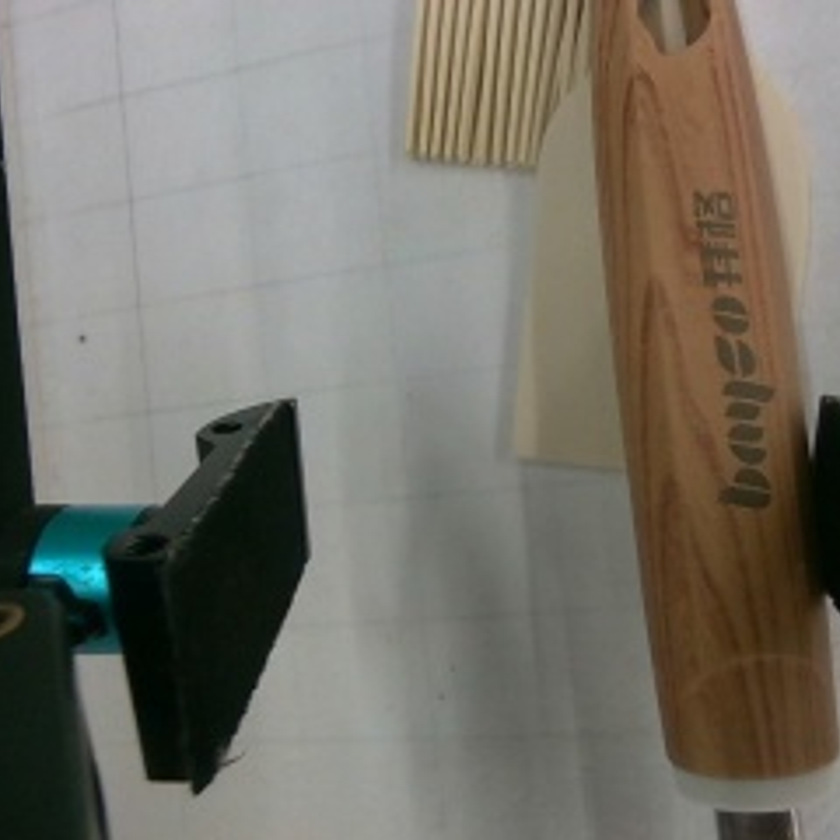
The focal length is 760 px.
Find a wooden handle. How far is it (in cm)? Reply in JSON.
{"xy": [694, 257], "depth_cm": 9.3}
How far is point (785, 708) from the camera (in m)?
0.087
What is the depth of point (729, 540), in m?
0.090
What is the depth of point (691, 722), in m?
0.091
